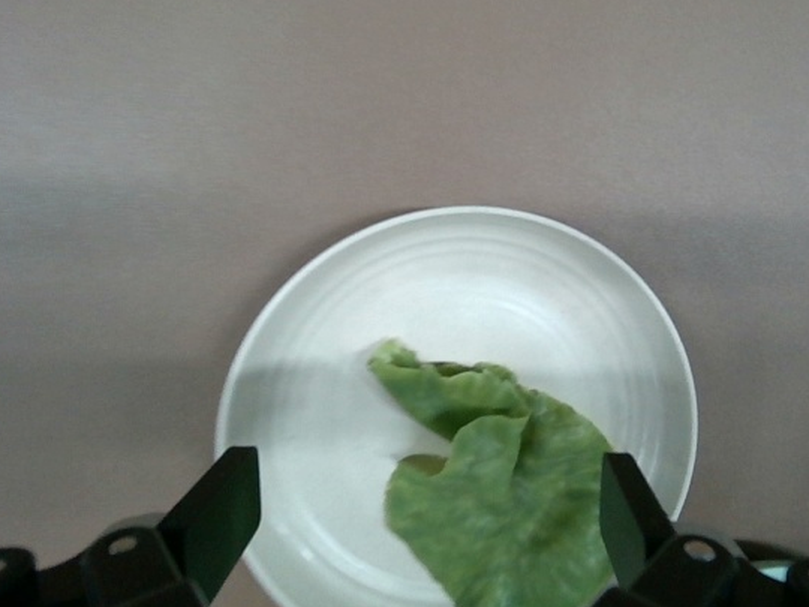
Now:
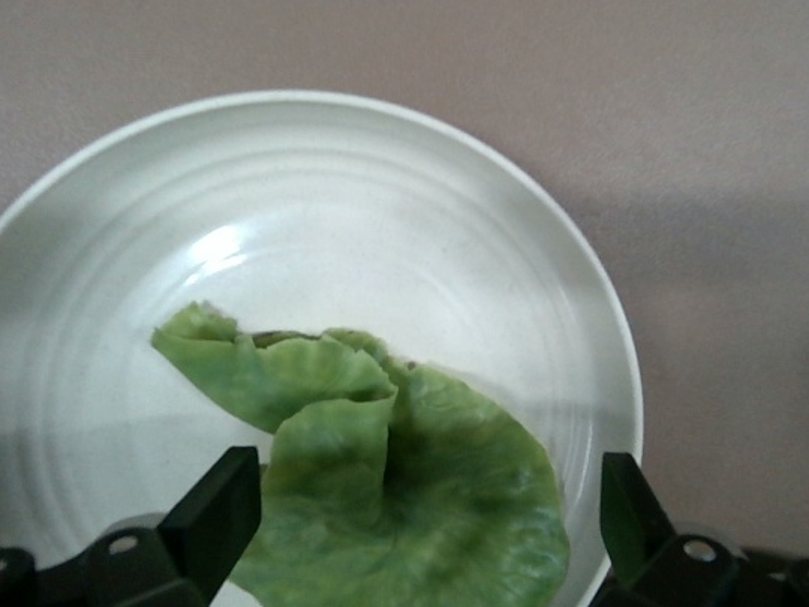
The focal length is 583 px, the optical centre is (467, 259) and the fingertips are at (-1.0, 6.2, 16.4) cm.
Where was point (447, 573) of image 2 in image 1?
[546, 540]
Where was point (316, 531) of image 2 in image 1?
[460, 504]
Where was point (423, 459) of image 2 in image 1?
[539, 458]
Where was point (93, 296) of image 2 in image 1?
[322, 328]
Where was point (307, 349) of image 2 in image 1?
[475, 380]
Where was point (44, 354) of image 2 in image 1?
[285, 368]
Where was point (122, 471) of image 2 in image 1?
[326, 452]
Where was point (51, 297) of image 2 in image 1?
[296, 329]
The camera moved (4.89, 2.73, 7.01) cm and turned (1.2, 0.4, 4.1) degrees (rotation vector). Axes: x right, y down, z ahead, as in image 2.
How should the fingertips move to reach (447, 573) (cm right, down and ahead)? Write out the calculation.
Match in image 1: (546, 540)
Lens distortion: small
Without the rotation = (546, 540) rotated by (-1.2, -0.4, -4.1) degrees = (563, 549)
Disparity in x = 563 - 447 = 116 px
Pixels from centre = 563 - 467 = 96 px
Depth = (focal length * move right - pixels from centre * move ahead) / disparity = (583 * 4.89 - 96 * 7.01) / 116 = (2850.87 - 672.96) / 116 = 2177.91 / 116 = 18.8 cm
Right of the camera = (x - centre x) * depth / focal length = (447 - 467) * 18.8 / 583 = -0.6 cm
Down from the camera = (y - centre y) * depth / focal length = (573 - 259) * 18.8 / 583 = 10.1 cm
From the fingertips = (right, down, depth) - fingertips = (-0.6, 10.1, 18.8) - (-1.0, 6.2, 16.4) = (0.4, 3.9, 2.4) cm
Is that point where the fingertips would close? no
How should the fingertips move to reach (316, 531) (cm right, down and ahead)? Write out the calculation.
Match in image 1: (460, 504)
Lens distortion: small
Without the rotation = (460, 504) rotated by (-1.2, -0.4, -4.1) degrees = (474, 519)
Disparity in x = 474 - 316 = 158 px
Pixels from centre = 474 - 467 = 7 px
Depth = (focal length * move right - pixels from centre * move ahead) / disparity = (583 * 4.89 - 7 * 7.01) / 158 = (2850.87 - 49.07) / 158 = 2801.8 / 158 = 17.7 cm
Right of the camera = (x - centre x) * depth / focal length = (316 - 467) * 17.7 / 583 = -4.6 cm
Down from the camera = (y - centre y) * depth / focal length = (531 - 259) * 17.7 / 583 = 8.3 cm
From the fingertips = (right, down, depth) - fingertips = (-4.6, 8.3, 17.7) - (-1.0, 6.2, 16.4) = (-3.6, 2.1, 1.3) cm
Is that point where the fingertips would close? no
